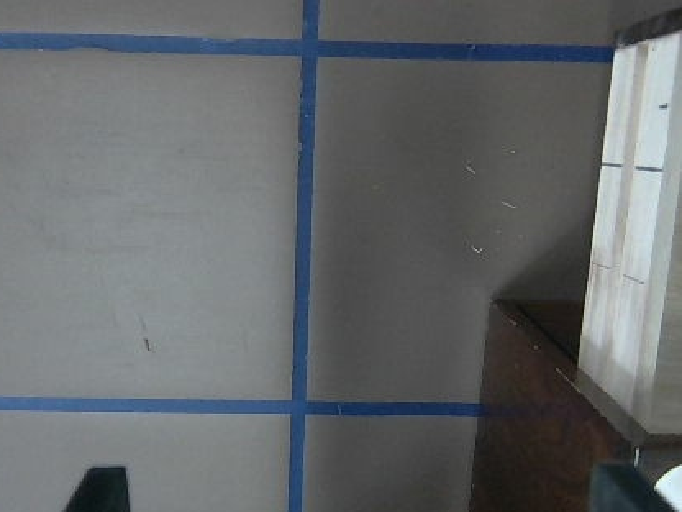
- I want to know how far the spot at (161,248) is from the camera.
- Looks like 0.485 m.
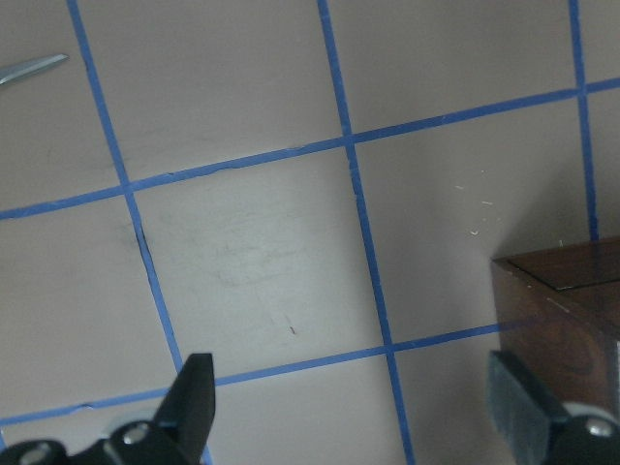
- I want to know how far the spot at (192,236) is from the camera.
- Looks like 0.486 m.
